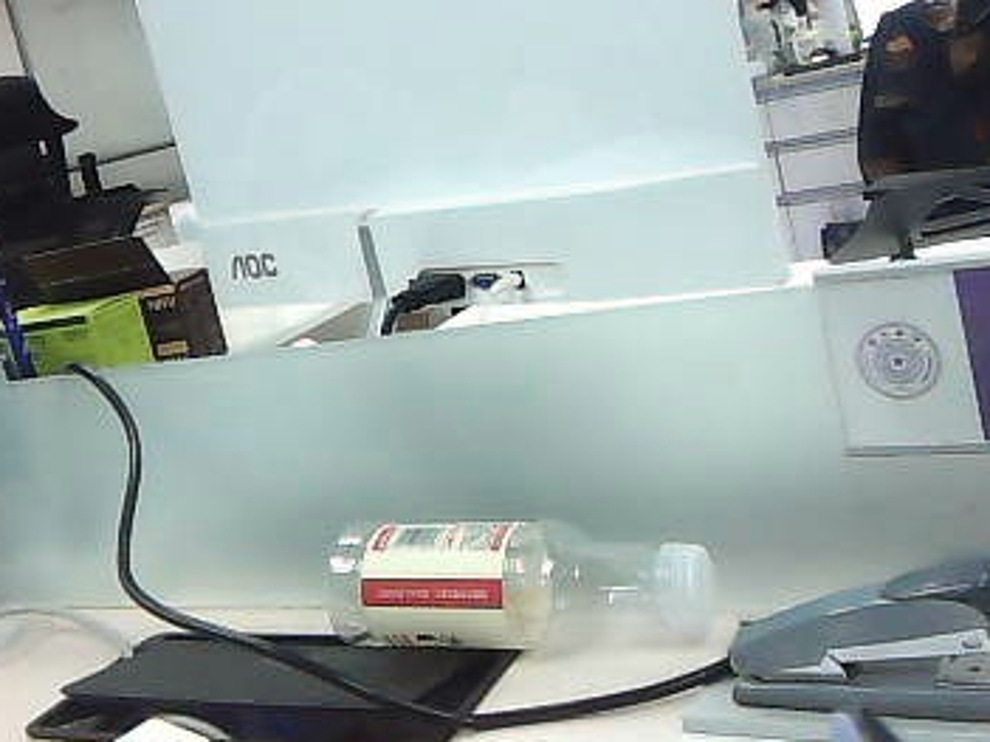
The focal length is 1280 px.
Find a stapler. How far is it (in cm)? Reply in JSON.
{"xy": [901, 647], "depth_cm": 52.7}
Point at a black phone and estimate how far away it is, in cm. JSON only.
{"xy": [204, 684], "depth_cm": 69.3}
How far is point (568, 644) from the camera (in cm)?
65.4
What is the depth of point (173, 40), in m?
1.042
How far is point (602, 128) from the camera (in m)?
0.788
